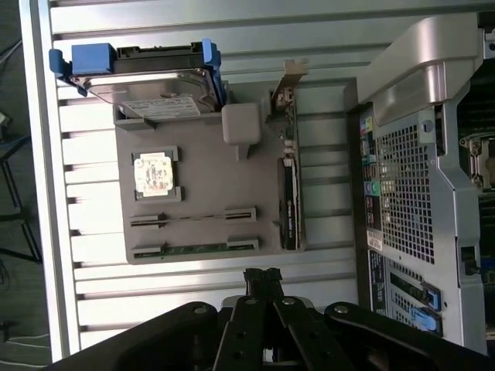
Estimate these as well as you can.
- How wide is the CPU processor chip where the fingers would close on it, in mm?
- 44 millimeters
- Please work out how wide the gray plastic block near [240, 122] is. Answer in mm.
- 27 millimeters
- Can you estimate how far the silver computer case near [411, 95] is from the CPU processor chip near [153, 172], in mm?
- 267 millimeters
